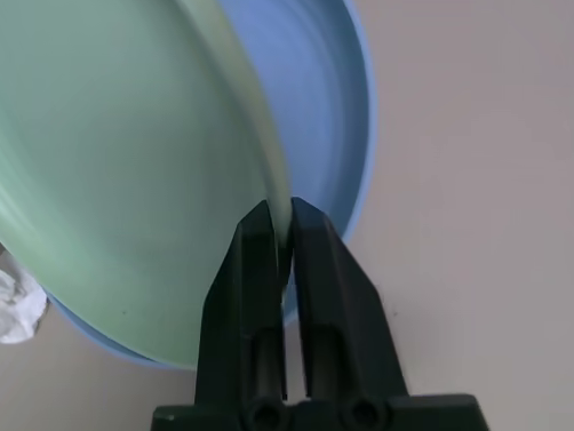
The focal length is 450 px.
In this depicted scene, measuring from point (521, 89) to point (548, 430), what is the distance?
0.427 feet

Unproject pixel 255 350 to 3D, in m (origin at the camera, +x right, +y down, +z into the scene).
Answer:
(-0.006, 0.025, 0.084)

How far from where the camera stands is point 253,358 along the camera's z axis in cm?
8.2

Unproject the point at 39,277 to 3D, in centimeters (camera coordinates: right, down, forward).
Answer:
(-10.7, 2.7, 18.7)

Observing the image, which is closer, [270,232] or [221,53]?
[221,53]

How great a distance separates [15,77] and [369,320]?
0.149 metres

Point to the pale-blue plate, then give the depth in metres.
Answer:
(318,112), 0.204 metres

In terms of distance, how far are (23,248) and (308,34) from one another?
162 mm

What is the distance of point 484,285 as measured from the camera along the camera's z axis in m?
0.177

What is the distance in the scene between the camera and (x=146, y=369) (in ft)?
0.635

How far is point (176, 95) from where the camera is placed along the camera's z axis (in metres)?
0.132

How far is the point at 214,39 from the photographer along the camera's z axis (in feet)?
0.272

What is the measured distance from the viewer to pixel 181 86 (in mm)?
129

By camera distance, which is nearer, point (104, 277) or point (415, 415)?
point (415, 415)

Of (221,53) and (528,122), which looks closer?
(221,53)

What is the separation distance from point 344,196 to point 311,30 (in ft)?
0.275

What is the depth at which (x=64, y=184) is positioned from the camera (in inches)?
6.98

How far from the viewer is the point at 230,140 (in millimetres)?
131
